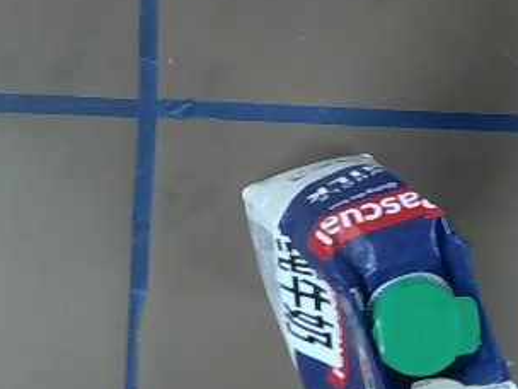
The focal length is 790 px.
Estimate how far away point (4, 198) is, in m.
0.42
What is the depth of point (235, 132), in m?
0.43
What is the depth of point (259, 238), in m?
0.40
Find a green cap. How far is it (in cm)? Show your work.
Location: (425, 326)
Edge pixels: (377, 342), (474, 300)
Size in the image = sqrt((474 - 377)^2 + (342 - 300)^2) = 106 px
Actual size ≈ 3.5 cm
Depth = focal length * actual size / size in the image = 790 * 3.5 / 106 = 26.1 cm
